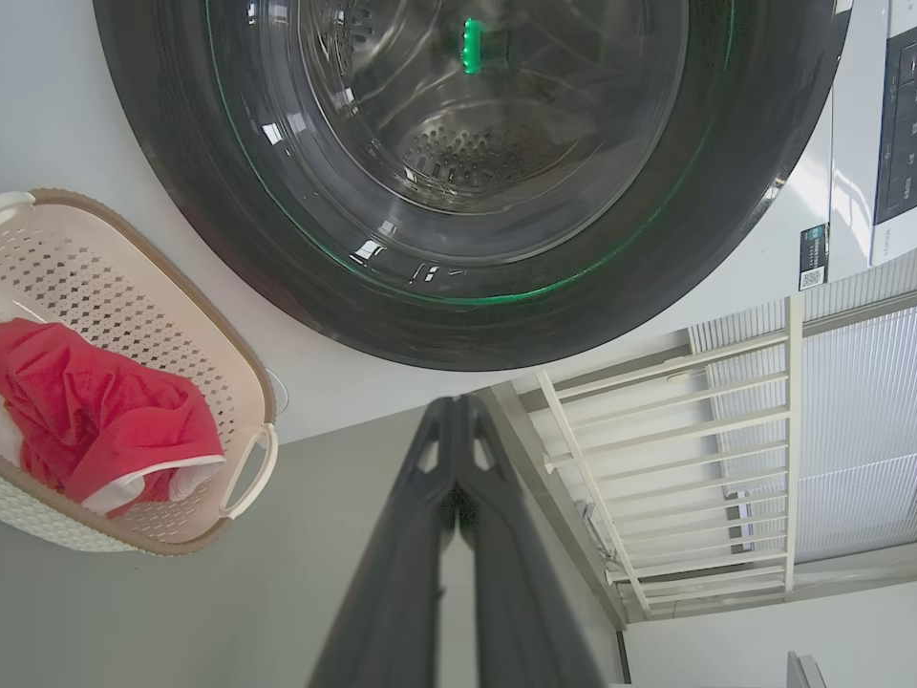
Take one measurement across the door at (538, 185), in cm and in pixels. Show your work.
True span ≈ 47.0 cm
Endpoints: (162, 185), (782, 185)
Apparent span = 782 - 162 = 620 px
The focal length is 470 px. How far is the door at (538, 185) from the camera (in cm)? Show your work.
Depth = focal length × true span / apparent span = 470 × 47.0 / 620 = 35.6 cm
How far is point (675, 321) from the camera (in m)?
0.438
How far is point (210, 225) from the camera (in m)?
0.385
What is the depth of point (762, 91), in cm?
29.9
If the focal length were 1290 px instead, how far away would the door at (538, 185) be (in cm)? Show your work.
Depth = focal length × true span / apparent span = 1290 × 47.0 / 620 = 97.8 cm
